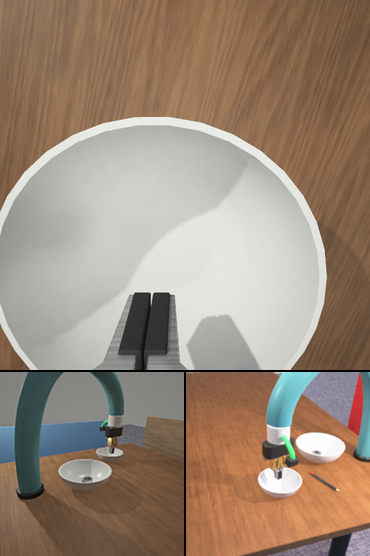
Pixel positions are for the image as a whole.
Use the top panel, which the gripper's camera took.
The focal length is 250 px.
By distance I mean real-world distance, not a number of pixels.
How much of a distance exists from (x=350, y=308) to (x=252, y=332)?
3.03 inches

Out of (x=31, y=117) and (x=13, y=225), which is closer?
(x=13, y=225)

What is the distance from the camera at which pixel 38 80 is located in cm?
13.8

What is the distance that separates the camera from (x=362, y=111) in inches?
5.49

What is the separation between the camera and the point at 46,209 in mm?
119

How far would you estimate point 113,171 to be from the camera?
0.13 meters

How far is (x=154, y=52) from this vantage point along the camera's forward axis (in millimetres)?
135

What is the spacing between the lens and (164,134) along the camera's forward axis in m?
0.10

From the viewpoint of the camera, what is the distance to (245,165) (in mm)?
109

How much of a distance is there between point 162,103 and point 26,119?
0.08 m

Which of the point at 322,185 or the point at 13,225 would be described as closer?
the point at 13,225

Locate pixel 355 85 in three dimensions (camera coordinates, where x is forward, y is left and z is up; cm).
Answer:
(13.7, -9.3, 5.5)

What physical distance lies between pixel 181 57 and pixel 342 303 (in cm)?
18.0

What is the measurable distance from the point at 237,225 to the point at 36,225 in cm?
10.3

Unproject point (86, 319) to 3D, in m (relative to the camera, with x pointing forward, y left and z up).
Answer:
(0.140, 0.055, -0.075)

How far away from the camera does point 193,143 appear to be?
0.363ft
